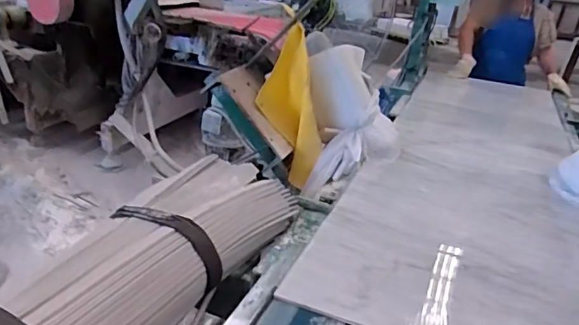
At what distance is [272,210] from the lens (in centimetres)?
122.9

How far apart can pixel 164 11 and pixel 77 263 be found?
206.9 cm

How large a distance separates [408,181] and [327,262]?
0.521 m

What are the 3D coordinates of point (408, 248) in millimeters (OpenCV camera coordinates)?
(255, 184, 1086)

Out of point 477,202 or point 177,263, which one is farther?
point 477,202

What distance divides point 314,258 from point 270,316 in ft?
0.613

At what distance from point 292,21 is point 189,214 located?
66.9 cm

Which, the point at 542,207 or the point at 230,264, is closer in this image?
the point at 230,264

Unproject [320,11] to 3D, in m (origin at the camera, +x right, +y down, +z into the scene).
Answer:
(0.147, -0.707, 2.381)

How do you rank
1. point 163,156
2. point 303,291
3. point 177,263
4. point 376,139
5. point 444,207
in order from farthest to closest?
point 163,156 > point 376,139 > point 444,207 > point 177,263 > point 303,291

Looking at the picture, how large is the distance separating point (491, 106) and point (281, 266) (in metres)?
1.677

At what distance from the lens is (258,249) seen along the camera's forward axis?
1214 mm

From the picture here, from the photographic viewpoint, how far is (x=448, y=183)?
56.73 inches

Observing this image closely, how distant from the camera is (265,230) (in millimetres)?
1184

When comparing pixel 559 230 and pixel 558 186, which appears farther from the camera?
pixel 558 186

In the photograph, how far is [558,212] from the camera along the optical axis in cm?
130.3

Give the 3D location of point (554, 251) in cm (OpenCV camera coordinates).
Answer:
(60.6, 20.2, 116.0)

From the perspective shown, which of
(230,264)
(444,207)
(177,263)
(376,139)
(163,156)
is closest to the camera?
(177,263)

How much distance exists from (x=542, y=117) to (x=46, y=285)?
6.439 feet

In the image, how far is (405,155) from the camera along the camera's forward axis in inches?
62.41

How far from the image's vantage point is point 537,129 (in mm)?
2029

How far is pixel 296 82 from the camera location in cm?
151.0

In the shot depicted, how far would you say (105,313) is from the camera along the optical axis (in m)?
0.909
